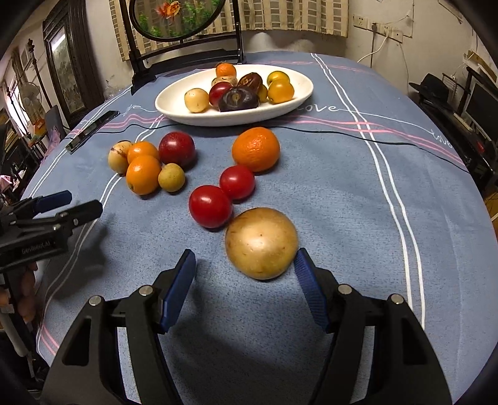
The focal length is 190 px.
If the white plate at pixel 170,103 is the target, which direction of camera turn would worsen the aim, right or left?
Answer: right
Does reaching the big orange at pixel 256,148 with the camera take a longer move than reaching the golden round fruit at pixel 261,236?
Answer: yes
